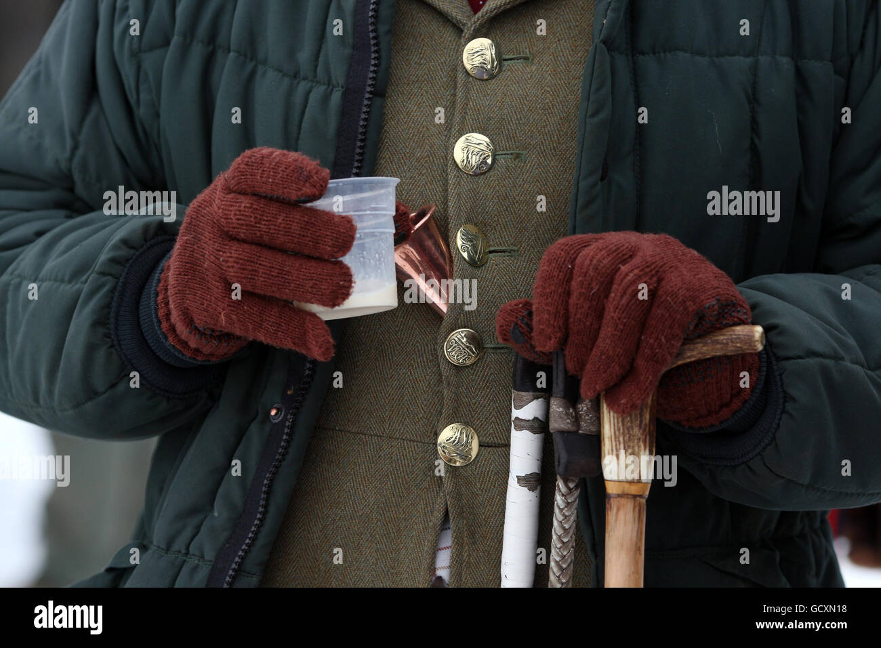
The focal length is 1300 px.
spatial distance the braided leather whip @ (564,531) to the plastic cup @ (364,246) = 18.8 cm
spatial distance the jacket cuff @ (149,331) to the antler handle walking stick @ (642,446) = 27.8 cm
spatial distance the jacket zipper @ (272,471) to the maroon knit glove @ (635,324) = 24.1 cm
